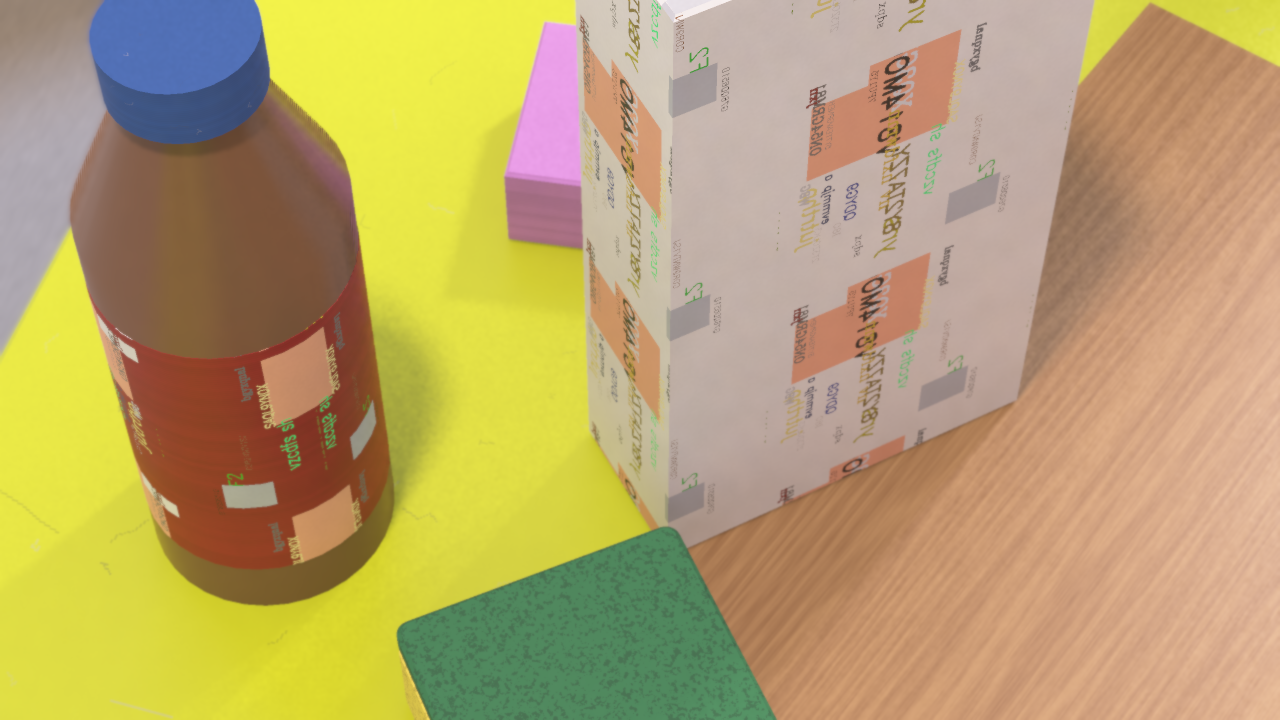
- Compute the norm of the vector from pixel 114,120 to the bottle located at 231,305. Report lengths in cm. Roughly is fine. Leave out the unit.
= 4
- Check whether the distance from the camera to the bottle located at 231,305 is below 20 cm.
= no
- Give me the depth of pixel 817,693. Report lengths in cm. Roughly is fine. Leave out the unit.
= 56
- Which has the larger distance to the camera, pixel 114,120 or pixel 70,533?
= pixel 70,533
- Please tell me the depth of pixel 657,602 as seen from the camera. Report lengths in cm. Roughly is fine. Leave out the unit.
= 54
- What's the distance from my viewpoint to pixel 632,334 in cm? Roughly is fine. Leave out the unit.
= 53
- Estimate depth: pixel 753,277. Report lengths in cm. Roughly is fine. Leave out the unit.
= 51
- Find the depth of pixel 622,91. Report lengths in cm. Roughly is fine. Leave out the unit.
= 48
